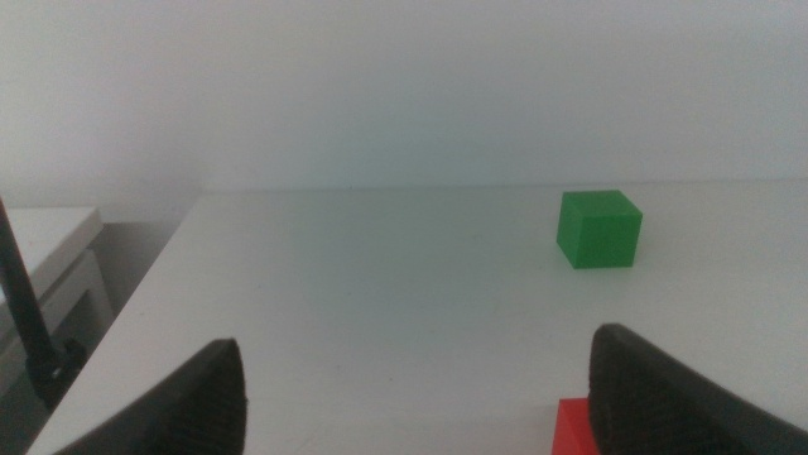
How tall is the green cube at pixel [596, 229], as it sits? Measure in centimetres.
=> 5.4 centimeters.
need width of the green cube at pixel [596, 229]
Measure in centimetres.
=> 7.0 centimeters.
